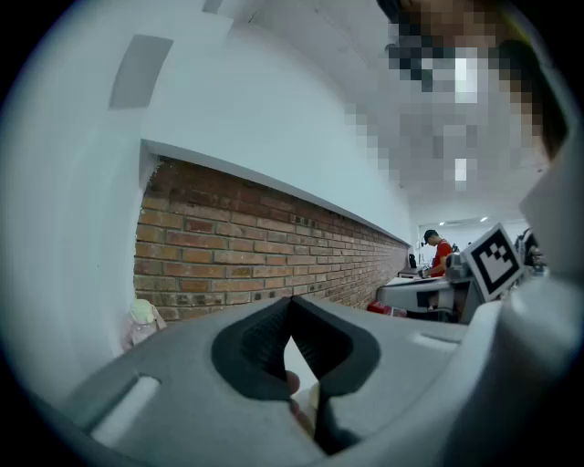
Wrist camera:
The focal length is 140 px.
<question>Seen from the camera, which is farther off, the surface at (373, 309) or the surface at (320, 140)?</question>
<answer>the surface at (373, 309)</answer>
<question>I want to know how far the surface at (255, 198) is from the camera.</question>
<answer>63.6 cm</answer>
<question>Hey, which is nearer the camera, the surface at (244, 321) or the surface at (236, 120)?</question>
<answer>the surface at (244, 321)</answer>
<question>The surface at (409, 239) — depth?</question>
<answer>306.9 cm</answer>
